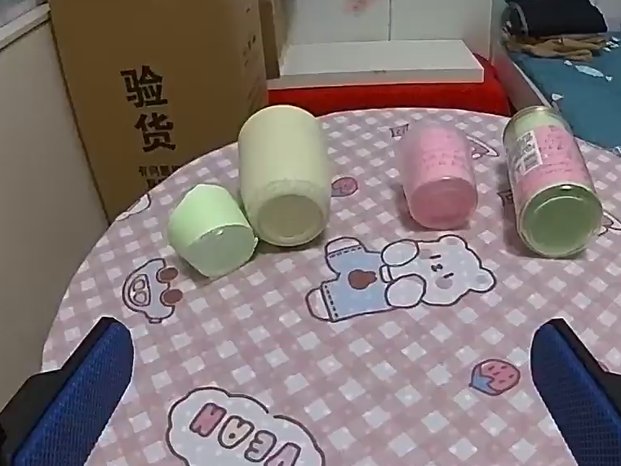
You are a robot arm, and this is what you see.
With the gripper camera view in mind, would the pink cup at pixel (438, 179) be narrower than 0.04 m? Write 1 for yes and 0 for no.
0

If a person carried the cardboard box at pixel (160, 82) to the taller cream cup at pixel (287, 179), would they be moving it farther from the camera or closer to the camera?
closer

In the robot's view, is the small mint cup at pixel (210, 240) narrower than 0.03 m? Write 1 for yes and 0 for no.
0

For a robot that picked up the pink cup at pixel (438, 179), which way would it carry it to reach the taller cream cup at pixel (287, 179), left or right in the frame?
left

